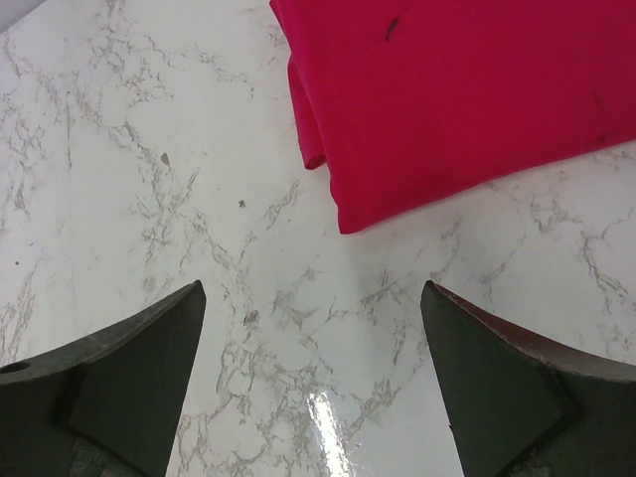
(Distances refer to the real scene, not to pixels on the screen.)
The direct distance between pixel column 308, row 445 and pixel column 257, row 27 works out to 320 mm.
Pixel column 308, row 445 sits 222 mm from the camera.
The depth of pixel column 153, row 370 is 104 mm.
